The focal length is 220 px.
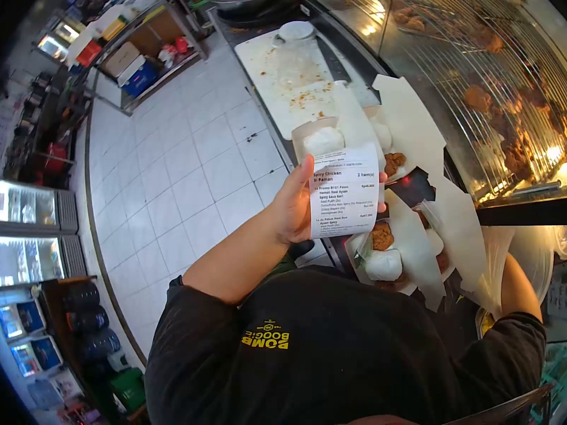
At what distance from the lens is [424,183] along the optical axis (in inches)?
18.04

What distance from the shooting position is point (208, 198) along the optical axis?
1.415m

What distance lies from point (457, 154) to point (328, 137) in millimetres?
296

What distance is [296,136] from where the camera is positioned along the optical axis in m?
0.493

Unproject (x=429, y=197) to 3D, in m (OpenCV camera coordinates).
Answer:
(0.365, -0.041, 0.456)

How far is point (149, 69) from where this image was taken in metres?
1.340

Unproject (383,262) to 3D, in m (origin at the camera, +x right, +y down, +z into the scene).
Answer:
(0.211, 0.106, 0.420)

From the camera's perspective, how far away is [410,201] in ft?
1.572

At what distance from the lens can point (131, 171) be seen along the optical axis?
1.576 metres

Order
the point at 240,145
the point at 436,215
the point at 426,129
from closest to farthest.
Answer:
the point at 426,129 → the point at 436,215 → the point at 240,145

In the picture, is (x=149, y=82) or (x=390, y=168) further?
(x=149, y=82)

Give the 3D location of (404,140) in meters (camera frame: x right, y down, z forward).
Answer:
(0.283, -0.173, 0.435)

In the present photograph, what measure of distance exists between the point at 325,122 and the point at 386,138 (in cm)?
16.0

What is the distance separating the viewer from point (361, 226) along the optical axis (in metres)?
0.252

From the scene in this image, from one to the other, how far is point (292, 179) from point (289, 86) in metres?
0.460

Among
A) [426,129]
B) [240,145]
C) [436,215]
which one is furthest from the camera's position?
[240,145]

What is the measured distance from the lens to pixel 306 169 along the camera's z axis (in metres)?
0.196

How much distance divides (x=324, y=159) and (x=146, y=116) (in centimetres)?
216.1

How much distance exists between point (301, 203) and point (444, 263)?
430 mm

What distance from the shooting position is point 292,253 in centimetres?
113.8

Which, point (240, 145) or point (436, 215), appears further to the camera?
point (240, 145)

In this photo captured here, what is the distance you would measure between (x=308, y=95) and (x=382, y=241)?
0.421 m

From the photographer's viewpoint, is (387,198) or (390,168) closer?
(387,198)
